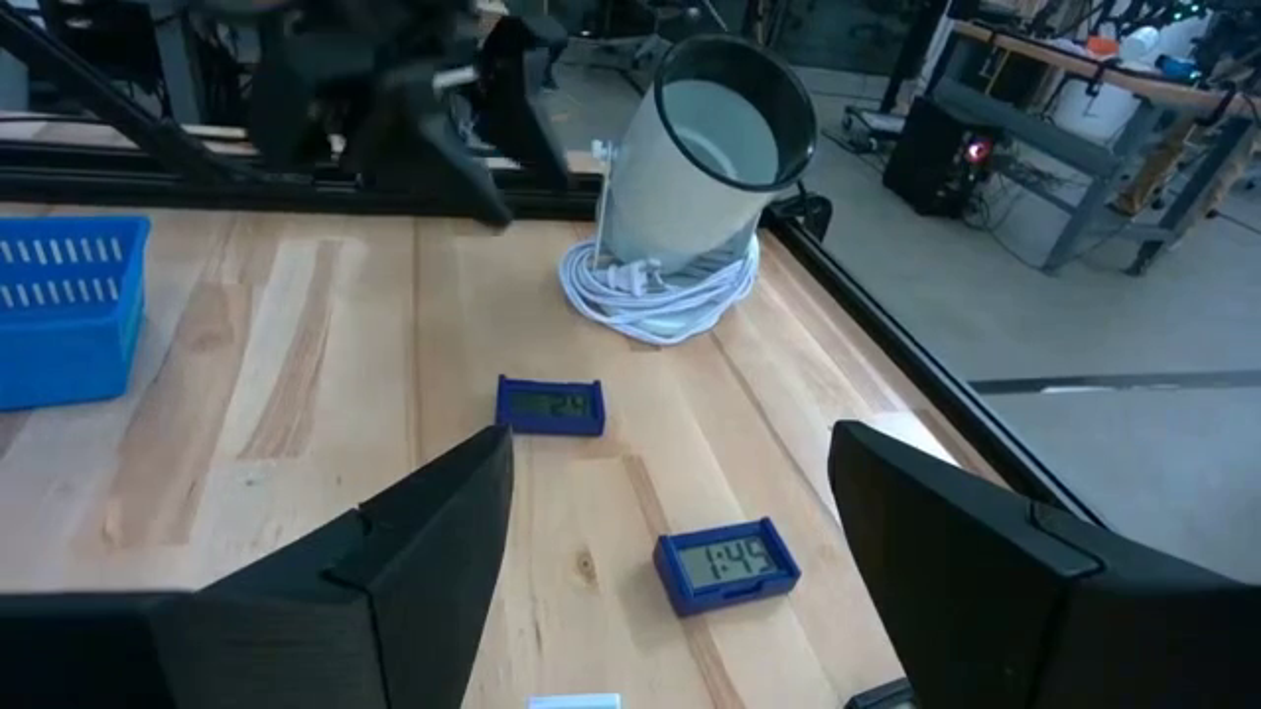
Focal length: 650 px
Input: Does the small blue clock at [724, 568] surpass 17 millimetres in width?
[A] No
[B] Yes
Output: [B] Yes
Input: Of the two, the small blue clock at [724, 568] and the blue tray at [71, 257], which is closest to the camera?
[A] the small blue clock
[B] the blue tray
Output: [A] the small blue clock
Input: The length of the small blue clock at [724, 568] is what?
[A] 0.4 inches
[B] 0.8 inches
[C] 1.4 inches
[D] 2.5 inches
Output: [D] 2.5 inches
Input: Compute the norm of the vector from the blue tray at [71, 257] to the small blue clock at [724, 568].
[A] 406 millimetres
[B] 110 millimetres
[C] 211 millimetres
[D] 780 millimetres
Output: [A] 406 millimetres
